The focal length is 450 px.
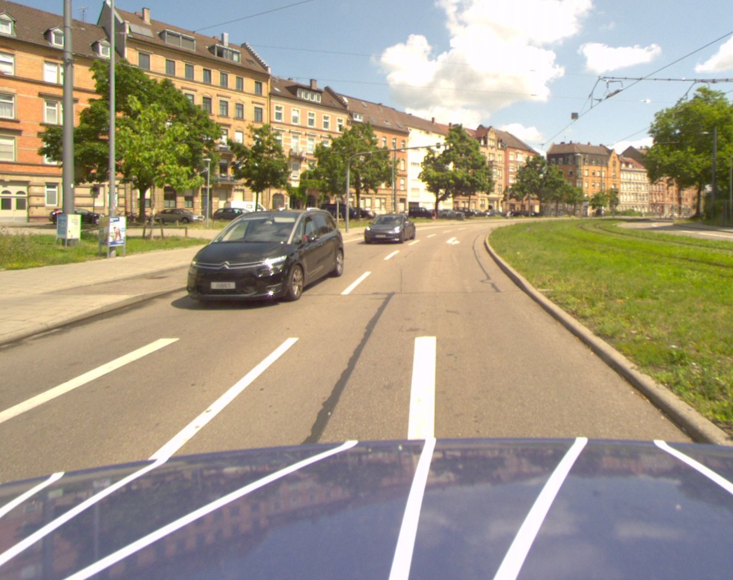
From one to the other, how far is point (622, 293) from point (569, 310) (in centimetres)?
189

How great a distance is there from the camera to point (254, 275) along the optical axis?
25.0ft

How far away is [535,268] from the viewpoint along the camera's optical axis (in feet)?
36.7

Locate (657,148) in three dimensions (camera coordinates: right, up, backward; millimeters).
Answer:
(37110, 17509, -49972)

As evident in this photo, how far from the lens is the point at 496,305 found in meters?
7.71

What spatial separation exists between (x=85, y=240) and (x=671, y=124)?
61866mm

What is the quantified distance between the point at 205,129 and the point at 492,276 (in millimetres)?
28835

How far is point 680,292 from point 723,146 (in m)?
60.5

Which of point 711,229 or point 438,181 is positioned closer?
point 711,229

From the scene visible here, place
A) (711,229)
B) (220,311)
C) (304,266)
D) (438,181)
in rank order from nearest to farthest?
1. (220,311)
2. (304,266)
3. (711,229)
4. (438,181)

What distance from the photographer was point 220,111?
52702mm

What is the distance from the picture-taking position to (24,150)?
42.1m

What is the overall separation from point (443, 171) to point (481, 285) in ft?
168

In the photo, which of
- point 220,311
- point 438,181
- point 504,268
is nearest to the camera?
point 220,311

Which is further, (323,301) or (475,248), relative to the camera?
(475,248)

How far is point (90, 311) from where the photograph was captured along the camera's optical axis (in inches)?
330

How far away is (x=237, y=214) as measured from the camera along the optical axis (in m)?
43.3

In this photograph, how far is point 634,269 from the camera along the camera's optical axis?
32.1 ft

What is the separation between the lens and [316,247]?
887cm

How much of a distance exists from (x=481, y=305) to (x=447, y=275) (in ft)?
11.7

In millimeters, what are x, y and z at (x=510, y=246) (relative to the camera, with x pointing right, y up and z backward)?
(5820, 1694, -17132)

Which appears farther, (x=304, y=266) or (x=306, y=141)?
(x=306, y=141)

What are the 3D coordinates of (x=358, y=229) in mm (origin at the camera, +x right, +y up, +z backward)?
(-431, 4669, -34558)
